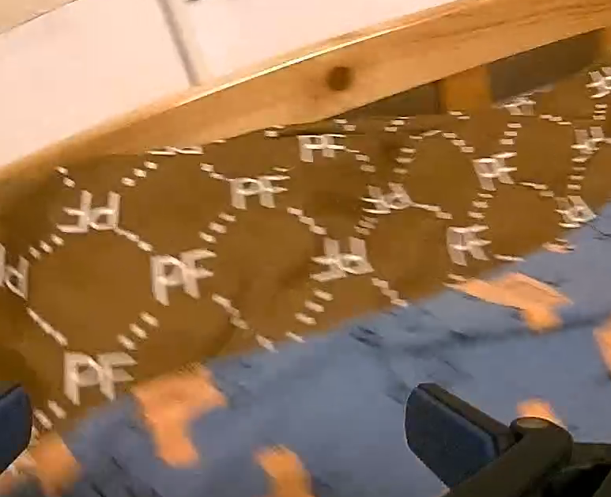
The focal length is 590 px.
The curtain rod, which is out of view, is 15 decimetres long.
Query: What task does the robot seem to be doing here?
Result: Possibly making a bed
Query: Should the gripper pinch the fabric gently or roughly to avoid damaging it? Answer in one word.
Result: Gently
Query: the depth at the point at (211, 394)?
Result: 10.6 inches
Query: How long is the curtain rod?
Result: 15 decimetres
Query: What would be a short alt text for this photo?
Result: Gripper over patterned fabrics beside a wooden rail
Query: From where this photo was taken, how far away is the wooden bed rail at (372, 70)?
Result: 17.9 inches
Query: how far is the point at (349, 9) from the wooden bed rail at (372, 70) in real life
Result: 3.1 inches
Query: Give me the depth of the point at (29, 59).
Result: 17.4 inches
